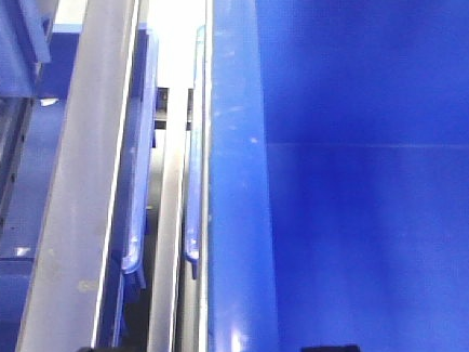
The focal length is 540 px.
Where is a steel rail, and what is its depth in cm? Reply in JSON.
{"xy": [86, 208], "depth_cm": 30.5}
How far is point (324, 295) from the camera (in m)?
0.303
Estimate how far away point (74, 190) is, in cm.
31.1
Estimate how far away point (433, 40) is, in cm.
26.9
